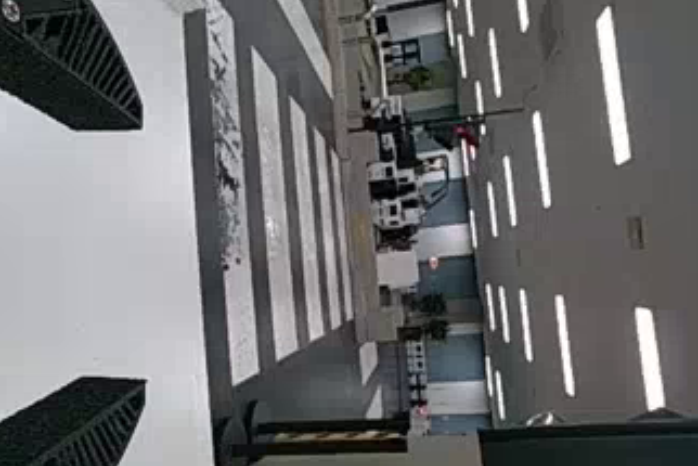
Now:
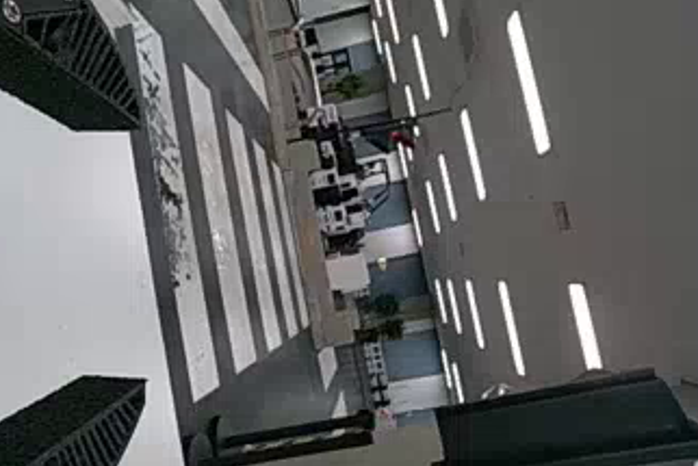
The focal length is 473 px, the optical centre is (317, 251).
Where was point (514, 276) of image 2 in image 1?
[575, 292]
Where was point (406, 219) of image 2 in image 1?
[462, 219]
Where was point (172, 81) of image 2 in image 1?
[239, 64]
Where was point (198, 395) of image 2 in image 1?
[237, 379]
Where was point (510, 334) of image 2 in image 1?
[562, 351]
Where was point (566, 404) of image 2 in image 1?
[627, 444]
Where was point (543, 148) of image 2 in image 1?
[622, 157]
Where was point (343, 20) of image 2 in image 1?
[417, 9]
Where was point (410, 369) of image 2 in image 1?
[452, 372]
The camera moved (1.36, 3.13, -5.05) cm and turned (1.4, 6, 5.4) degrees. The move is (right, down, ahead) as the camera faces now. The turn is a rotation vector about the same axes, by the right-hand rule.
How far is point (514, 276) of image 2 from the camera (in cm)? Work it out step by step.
In image 1: (575, 292)
Lens distortion: small
Without the rotation = (575, 292) rotated by (-1.4, -6, -5.4) degrees = (517, 280)
Shift in y = 280 - 276 = 4 px, too small to triangulate
Depth ≈ 572.9 cm
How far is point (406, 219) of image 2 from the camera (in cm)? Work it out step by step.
In image 1: (462, 219)
Lens distortion: small
Without the rotation = (462, 219) rotated by (-1.4, -6, -5.4) degrees = (406, 220)
Shift in y = 220 - 219 = 1 px, too small to triangulate
Depth ≈ 1414.2 cm
